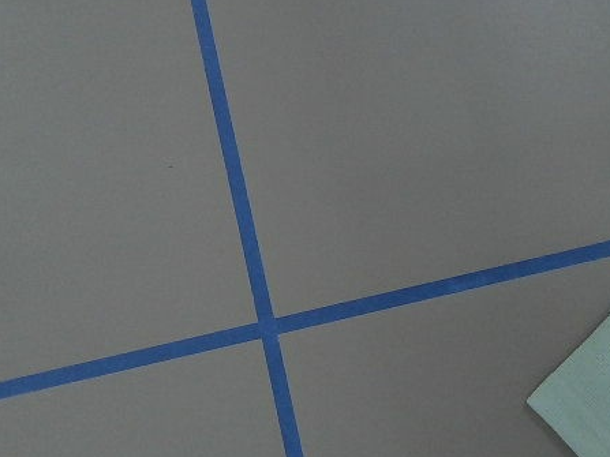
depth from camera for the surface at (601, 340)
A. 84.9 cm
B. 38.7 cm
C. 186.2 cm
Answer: B
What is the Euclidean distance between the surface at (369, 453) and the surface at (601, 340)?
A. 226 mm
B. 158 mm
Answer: B
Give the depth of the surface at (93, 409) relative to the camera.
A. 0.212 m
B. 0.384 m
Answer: B
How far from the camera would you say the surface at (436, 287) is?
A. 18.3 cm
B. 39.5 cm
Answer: B
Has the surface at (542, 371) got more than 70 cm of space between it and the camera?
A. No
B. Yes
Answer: A
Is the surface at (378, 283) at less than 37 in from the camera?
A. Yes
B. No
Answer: A
